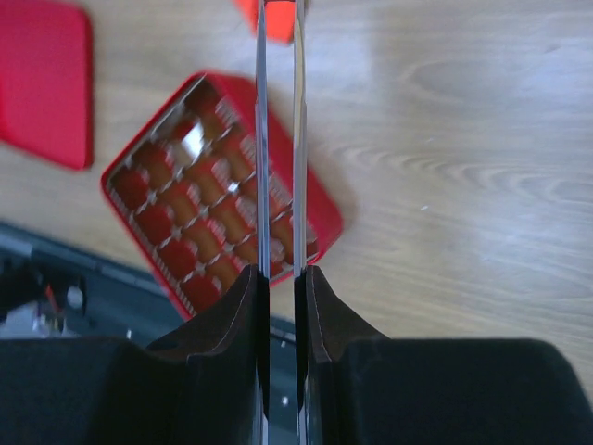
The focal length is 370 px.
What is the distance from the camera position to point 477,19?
0.255 m

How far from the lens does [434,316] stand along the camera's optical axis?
33.4 centimetres

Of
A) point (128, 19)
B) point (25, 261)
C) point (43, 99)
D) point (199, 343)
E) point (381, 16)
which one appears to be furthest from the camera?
point (25, 261)

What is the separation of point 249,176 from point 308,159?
5.9 cm

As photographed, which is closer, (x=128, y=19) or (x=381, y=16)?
(x=381, y=16)

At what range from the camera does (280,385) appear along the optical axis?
43.1 centimetres

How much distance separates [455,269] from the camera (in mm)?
314

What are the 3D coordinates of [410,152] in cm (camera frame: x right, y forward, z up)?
(9.2, 30.0, 5.9)

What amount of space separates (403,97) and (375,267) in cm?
15.1

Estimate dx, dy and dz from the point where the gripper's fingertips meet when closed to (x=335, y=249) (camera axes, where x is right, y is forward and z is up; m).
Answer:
(0.042, 0.203, -0.005)

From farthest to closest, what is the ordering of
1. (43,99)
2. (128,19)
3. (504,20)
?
1. (43,99)
2. (128,19)
3. (504,20)

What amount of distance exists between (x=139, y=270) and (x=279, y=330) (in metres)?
0.204

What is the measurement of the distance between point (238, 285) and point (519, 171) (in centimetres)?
25.0

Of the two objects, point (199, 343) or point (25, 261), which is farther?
point (25, 261)

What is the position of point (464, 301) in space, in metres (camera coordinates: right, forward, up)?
(0.146, 0.319, -0.068)

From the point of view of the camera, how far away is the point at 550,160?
0.264m

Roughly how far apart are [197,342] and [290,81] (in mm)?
289

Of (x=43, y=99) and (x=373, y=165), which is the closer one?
(x=373, y=165)

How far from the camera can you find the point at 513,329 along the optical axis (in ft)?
1.018

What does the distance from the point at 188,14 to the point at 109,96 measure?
5.37 inches

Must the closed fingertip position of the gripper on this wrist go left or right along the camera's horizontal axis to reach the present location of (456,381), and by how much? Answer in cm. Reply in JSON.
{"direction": "right", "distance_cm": 2.0}

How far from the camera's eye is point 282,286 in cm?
39.1

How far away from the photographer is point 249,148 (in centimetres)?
34.3

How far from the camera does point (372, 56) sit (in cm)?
28.9

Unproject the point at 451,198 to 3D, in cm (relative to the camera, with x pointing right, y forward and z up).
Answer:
(12.6, 29.8, 2.1)

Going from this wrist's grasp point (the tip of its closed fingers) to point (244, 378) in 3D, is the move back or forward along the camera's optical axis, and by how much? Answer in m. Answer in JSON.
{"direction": "back", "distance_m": 0.074}

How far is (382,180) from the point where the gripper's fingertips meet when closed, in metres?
0.193
